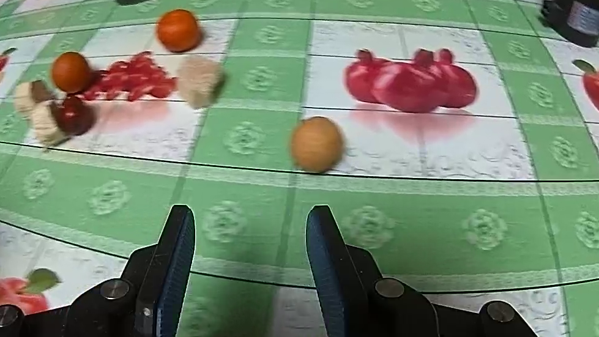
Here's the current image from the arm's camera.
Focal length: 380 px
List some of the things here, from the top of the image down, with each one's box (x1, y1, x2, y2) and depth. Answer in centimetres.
1. beige mushroom chunk: [177, 54, 223, 109]; 22.6 cm
2. beige mushroom chunk: [29, 101, 67, 147]; 21.7 cm
3. light brown round ball: [290, 116, 344, 173]; 17.5 cm

